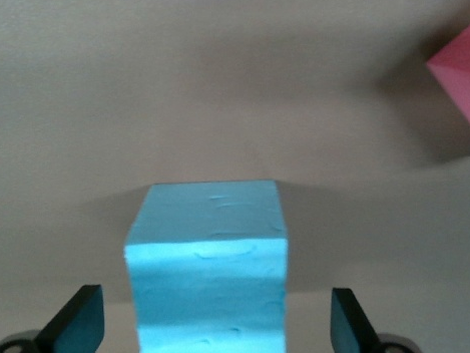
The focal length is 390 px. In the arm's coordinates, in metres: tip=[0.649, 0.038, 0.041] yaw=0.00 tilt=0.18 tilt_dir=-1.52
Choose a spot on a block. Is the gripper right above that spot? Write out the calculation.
Block: at (208, 274)
Going straight down, the gripper lands at: (220, 296)
Error right in the image ≈ -0.004 m
Error up in the image ≈ 0.019 m
Image right, in the arm's axes = (cos(yaw), sin(yaw)) = (cos(0.00), sin(0.00)) = (1.000, 0.000)
Image up, in the arm's axes = (-sin(yaw), cos(yaw)) = (0.000, 1.000)
Move = error right × image right + error up × image up = -0.004 × (1.000, 0.000) + 0.019 × (0.000, 1.000) = (-0.004, 0.019) m
New position = tip + move = (0.649, 0.038) + (-0.004, 0.019) = (0.645, 0.057) m
Length of the move = √((-0.004)² + 0.019²) = 0.019 m
Lined up (within 0.02 m)? 0.019 < 0.02, so yes
